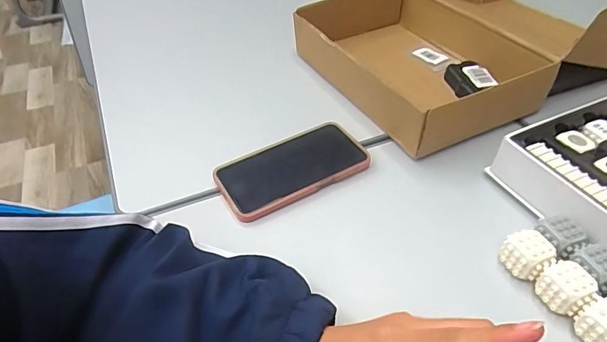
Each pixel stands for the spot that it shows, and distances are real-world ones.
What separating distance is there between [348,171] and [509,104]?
21.5 cm

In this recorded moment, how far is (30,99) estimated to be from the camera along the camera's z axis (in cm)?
162.2

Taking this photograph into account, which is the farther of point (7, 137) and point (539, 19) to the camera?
point (7, 137)

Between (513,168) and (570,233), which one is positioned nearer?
(570,233)

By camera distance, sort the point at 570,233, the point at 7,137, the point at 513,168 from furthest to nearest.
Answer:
the point at 7,137 → the point at 513,168 → the point at 570,233

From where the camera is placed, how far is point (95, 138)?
1.455 meters

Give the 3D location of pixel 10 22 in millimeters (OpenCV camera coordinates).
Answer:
(-1468, -742, 2051)

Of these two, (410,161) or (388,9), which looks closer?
(410,161)

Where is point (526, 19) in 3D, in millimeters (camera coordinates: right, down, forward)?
(397, -270, 762)

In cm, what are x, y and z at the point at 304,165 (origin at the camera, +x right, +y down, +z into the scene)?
(0.1, -0.6, 46.6)

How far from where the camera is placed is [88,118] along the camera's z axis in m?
1.528

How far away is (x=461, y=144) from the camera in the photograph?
20.33 inches

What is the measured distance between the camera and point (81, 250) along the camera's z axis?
0.314m

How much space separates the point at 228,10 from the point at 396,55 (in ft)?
1.876

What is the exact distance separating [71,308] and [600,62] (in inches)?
26.38

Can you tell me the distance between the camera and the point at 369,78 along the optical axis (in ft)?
1.675

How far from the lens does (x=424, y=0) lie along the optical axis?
2.242ft

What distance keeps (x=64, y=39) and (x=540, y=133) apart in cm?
215.3

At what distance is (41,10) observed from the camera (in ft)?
6.982

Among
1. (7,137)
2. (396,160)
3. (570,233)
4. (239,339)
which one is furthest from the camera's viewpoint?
(7,137)

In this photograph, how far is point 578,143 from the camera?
1.450ft

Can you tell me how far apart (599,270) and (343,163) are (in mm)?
247

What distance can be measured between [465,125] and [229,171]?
278 mm
